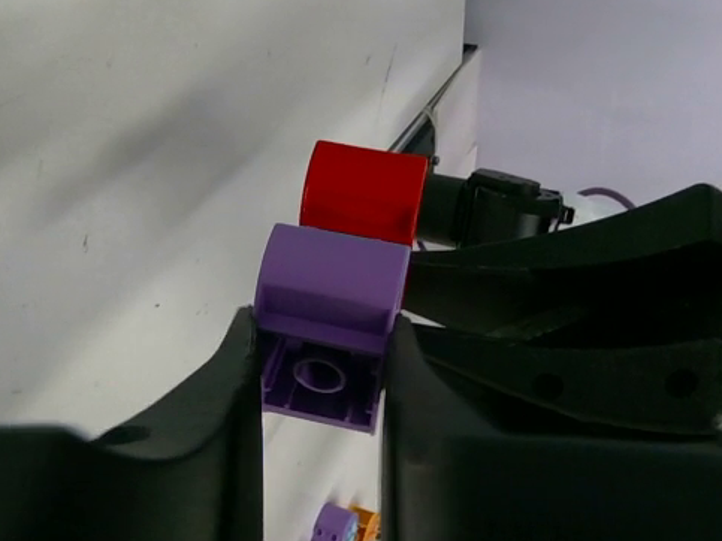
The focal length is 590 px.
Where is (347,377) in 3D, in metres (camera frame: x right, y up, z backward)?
(-0.003, -0.025, -0.141)

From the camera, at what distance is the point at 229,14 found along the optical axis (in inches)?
10.58

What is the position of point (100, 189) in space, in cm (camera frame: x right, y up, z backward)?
(-10.0, 3.1, -22.2)

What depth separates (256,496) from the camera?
9.7 centimetres

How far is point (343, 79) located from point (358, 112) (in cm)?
3.8

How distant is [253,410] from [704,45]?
697mm

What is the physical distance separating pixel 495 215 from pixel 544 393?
321mm

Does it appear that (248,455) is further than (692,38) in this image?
No

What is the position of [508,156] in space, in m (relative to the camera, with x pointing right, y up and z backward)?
(0.200, 0.155, -0.788)

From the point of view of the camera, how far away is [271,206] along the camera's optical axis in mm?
345

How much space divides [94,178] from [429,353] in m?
0.142

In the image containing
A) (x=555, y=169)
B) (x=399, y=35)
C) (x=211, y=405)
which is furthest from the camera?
(x=555, y=169)

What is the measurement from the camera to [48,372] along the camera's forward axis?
0.718ft

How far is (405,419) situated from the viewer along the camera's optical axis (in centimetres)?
8.4

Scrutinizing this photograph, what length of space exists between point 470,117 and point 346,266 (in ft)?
2.154

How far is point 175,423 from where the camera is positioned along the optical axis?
80mm

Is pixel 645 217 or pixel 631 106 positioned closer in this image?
pixel 645 217

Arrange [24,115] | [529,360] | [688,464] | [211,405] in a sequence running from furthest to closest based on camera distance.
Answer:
[24,115], [529,360], [211,405], [688,464]

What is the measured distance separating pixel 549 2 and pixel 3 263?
637 mm

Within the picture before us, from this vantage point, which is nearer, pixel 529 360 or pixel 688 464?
pixel 688 464

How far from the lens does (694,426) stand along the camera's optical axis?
0.130m

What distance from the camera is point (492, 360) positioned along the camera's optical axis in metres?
0.166

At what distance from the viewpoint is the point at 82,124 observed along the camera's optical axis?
8.16 inches
